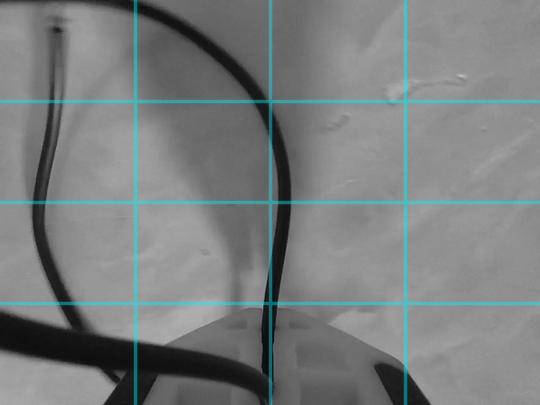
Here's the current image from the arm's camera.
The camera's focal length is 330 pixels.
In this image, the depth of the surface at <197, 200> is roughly 3.6 inches.
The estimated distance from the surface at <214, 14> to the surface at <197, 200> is 1.8 inches.
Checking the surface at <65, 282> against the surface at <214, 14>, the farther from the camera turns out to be the surface at <65, 282>.
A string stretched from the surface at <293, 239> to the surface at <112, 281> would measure 2.3 inches.
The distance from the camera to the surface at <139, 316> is 4.1 inches.
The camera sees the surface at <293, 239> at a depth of 3.6 inches.
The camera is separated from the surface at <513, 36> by 2.9 inches.
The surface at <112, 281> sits 4.0 inches from the camera.
